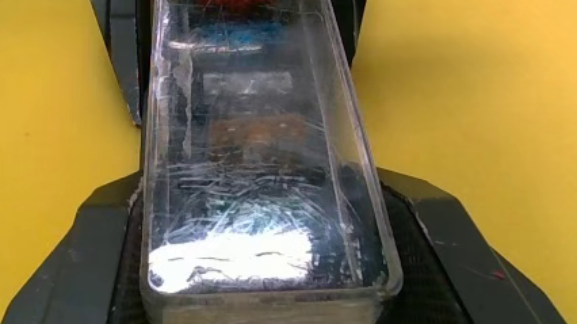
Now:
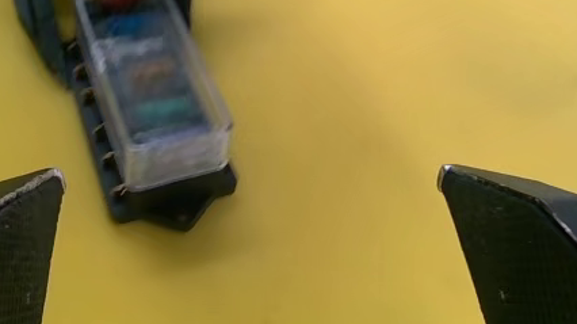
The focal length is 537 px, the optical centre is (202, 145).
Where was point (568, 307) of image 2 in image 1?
on the gripper
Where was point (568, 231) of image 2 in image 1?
on the gripper
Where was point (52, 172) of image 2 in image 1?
on the gripper
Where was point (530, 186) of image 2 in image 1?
on the gripper
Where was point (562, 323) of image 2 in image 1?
on the gripper
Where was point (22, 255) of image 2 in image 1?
on the gripper
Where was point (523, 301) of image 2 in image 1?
on the gripper
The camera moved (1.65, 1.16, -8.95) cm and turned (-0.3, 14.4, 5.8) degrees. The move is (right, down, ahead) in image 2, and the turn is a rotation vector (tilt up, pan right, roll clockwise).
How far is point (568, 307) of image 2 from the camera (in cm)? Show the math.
Same point in image 1: it moves with the camera, so can't triangulate
Depth by eye ≈ 6.8 cm
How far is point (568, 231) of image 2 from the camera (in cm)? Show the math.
Same point in image 1: it moves with the camera, so can't triangulate
Depth by eye ≈ 6.8 cm
